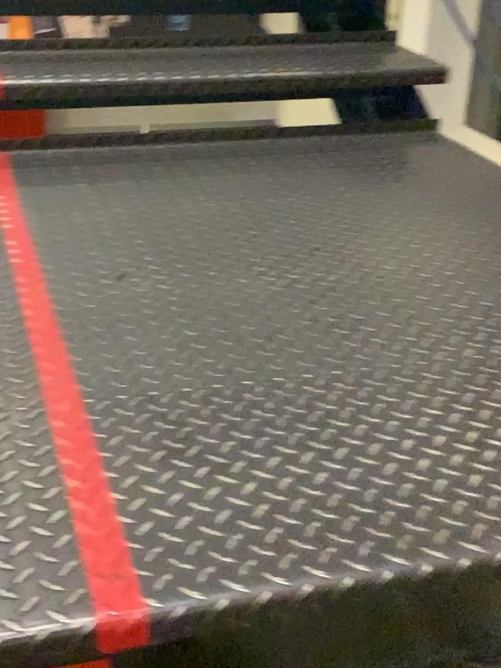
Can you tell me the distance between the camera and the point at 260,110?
2.51m

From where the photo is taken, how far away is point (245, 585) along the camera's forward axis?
3.42ft

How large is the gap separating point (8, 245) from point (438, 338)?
0.76m

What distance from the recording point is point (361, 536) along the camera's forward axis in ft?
3.68

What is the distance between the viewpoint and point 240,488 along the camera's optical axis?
118 cm

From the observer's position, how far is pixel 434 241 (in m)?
1.90

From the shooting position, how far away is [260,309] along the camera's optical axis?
1.61m

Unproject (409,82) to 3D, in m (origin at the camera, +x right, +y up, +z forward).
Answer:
(0.41, 0.65, 2.62)

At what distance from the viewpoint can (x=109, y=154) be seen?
7.55ft

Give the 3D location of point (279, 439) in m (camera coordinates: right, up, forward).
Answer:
(0.04, -0.13, 1.28)

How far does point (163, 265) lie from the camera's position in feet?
5.73

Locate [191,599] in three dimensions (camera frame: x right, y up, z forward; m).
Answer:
(-0.06, -0.26, 1.01)

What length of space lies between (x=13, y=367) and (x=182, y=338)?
0.25m

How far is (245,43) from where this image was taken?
8.60 feet
